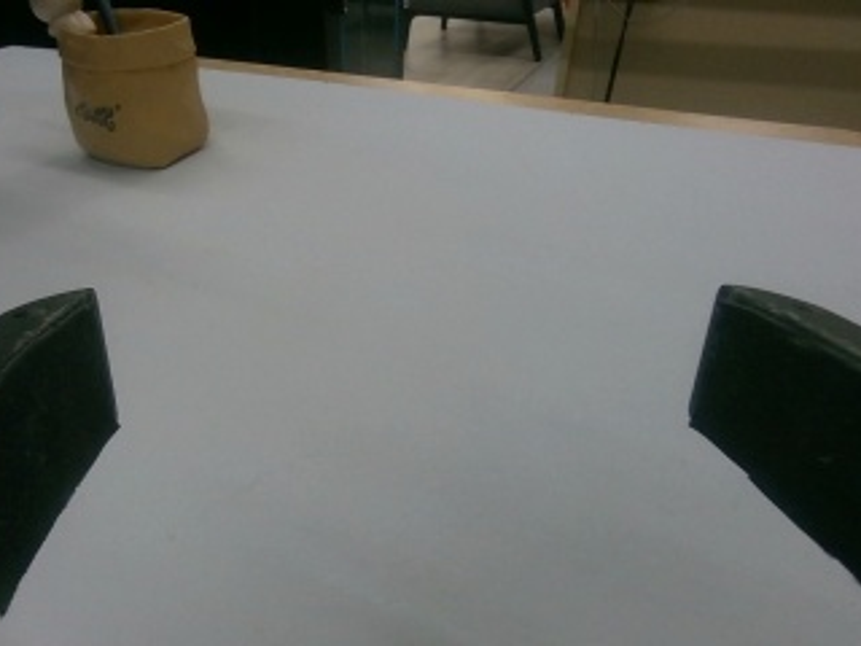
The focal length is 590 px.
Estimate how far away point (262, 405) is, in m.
0.197
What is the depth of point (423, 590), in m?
0.144
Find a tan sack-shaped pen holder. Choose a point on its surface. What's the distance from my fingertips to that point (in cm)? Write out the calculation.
Where the fingertips would meet: pixel (406, 356), depth ≈ 11.2 cm
Tan sack-shaped pen holder: pixel (133, 95), depth ≈ 32.9 cm
Forward = object depth - fingertip depth = 32.9 - 11.2 = 21.7 cm
Right of the fingertips ≈ -13.7 cm
Down from the fingertips ≈ -13.5 cm
Total distance = √(forward² + right² + down²) = √(21.7² + (-13.7)² + (-13.5)²) = 29.0 cm
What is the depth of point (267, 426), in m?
0.190
